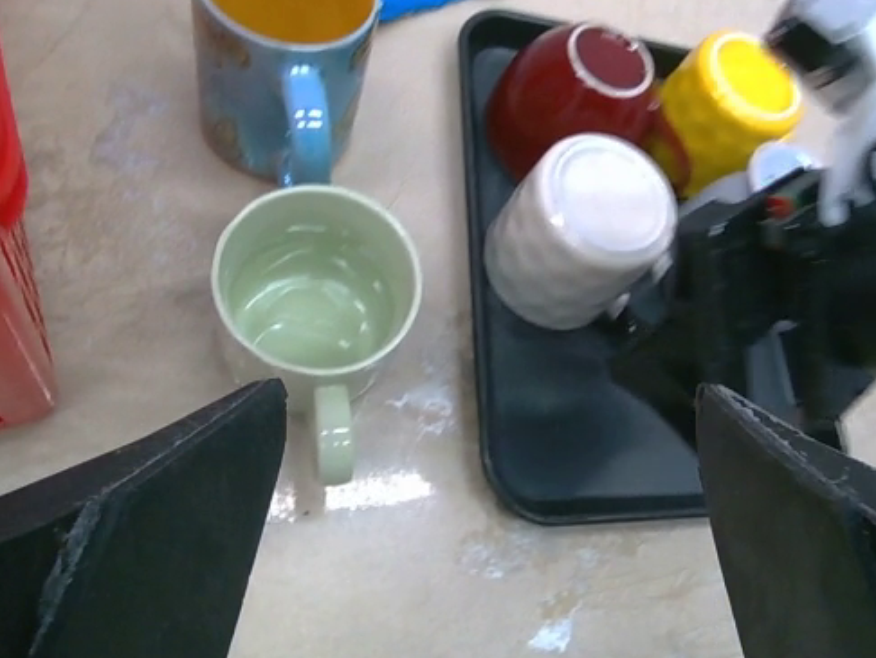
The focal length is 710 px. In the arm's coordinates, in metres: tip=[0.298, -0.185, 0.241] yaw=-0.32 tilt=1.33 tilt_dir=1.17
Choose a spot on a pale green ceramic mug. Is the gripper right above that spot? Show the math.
Pale green ceramic mug: at (316, 294)
Where the gripper would land: (355, 538)
Gap right in the image: about -0.034 m
Gap up in the image: about 0.121 m
Image right, in the arm's axes = (cos(yaw), sin(yaw)) = (cos(-0.32), sin(-0.32)) = (0.949, -0.315)
Image up, in the arm's axes = (-sin(yaw), cos(yaw)) = (0.315, 0.949)
Move = gap right * image right + gap up * image up = -0.034 * (0.949, -0.315) + 0.121 * (0.315, 0.949) = (0.006, 0.126) m
Target = tip + move = (0.298, -0.185) + (0.006, 0.126) = (0.304, -0.059) m
Length of the move = sqrt(0.006^2 + 0.126^2) = 0.126 m
Lined up (within 0.02 m)? 0.126 >= 0.02, so no
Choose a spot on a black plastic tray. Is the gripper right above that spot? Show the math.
Black plastic tray: at (552, 433)
Where the gripper would land: (355, 538)
Gap right in the image: about 0.104 m
Gap up in the image: about 0.060 m
Image right, in the arm's axes = (cos(yaw), sin(yaw)) = (cos(-0.32), sin(-0.32)) = (0.949, -0.315)
Image up, in the arm's axes = (-sin(yaw), cos(yaw)) = (0.315, 0.949)
Move = gap right * image right + gap up * image up = 0.104 * (0.949, -0.315) + 0.060 * (0.315, 0.949) = (0.118, 0.024) m
Target = tip + move = (0.298, -0.185) + (0.118, 0.024) = (0.416, -0.161) m
Length of the move = sqrt(0.118^2 + 0.024^2) = 0.120 m
Lined up (within 0.02 m)? 0.120 >= 0.02, so no
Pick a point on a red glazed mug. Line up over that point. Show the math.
Red glazed mug: at (574, 91)
Where the gripper would land: (355, 538)
Gap right in the image: about 0.091 m
Gap up in the image: about 0.241 m
Image right, in the arm's axes = (cos(yaw), sin(yaw)) = (cos(-0.32), sin(-0.32)) = (0.949, -0.315)
Image up, in the arm's axes = (-sin(yaw), cos(yaw)) = (0.315, 0.949)
Move = gap right * image right + gap up * image up = 0.091 * (0.949, -0.315) + 0.241 * (0.315, 0.949) = (0.162, 0.200) m
Target = tip + move = (0.298, -0.185) + (0.162, 0.200) = (0.460, 0.015) m
Length of the move = sqrt(0.162^2 + 0.200^2) = 0.257 m
Lined up before moving (within 0.02 m)? 0.257 >= 0.02, so no
